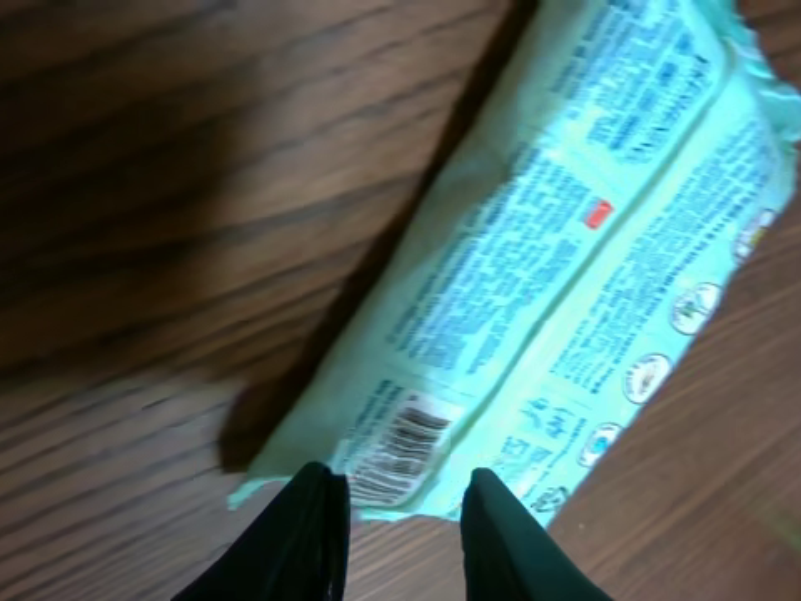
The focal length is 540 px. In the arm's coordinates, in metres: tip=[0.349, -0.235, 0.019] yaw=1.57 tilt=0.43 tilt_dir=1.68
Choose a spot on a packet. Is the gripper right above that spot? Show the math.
Packet: at (614, 186)
Going straight down, the gripper lands at: (373, 462)
Gap right in the picture ≈ 0.044 m
Gap up in the picture ≈ 0.050 m
Picture right, in the arm's axes = (cos(yaw), sin(yaw)) = (cos(1.57), sin(1.57)) = (0.001, 1.000)
Picture up, in the arm's axes = (-sin(yaw), cos(yaw)) = (-1.000, 0.001)
Move = gap right × picture right + gap up × picture up = 0.044 × (0.001, 1.000) + 0.050 × (-1.000, 0.001) = (-0.050, 0.044) m
Goal = tip + move = (0.349, -0.235) + (-0.050, 0.044) = (0.299, -0.191) m
Distance to move = √((-0.050)² + 0.044²) = 0.067 m
Lined up (within 0.02 m)? 0.067 ≥ 0.02, so no
